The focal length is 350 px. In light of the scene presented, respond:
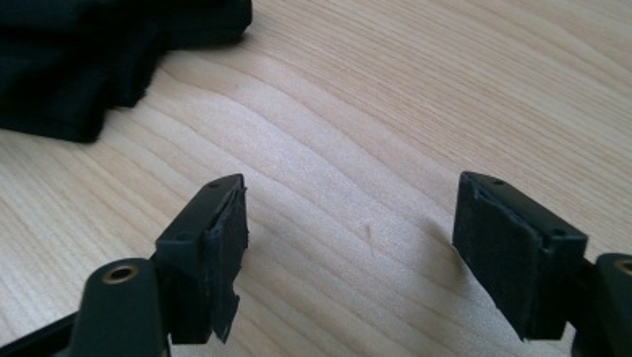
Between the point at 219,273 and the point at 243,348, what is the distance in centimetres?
3.8

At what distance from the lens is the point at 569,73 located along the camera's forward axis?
143 millimetres

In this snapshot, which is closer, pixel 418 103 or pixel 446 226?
pixel 446 226

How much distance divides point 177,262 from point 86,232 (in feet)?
0.22

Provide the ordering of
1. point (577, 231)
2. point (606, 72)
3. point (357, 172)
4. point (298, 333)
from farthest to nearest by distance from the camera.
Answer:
1. point (606, 72)
2. point (357, 172)
3. point (298, 333)
4. point (577, 231)

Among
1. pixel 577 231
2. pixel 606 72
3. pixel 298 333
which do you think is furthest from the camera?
pixel 606 72

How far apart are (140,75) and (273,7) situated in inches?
2.66

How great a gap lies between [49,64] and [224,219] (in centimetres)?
9.2

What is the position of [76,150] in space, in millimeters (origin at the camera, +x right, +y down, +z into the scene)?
(-84, -10, 124)

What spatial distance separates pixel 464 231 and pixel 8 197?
0.458ft

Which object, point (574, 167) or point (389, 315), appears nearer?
point (389, 315)

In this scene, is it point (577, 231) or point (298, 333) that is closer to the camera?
point (577, 231)

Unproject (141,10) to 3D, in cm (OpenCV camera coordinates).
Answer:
(-6.5, -6.3, 13.1)

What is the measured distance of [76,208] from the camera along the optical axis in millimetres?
113

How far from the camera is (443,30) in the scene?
154 millimetres

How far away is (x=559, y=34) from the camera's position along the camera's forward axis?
0.15m

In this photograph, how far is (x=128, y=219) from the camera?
0.11m

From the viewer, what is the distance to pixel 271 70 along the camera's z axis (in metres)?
0.14

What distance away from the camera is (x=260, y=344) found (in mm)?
95

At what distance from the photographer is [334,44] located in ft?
0.49

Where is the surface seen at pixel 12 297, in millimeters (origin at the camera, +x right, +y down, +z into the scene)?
(-86, 34, 101)

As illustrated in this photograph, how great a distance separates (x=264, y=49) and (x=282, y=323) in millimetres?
108

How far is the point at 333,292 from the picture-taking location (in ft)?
0.33
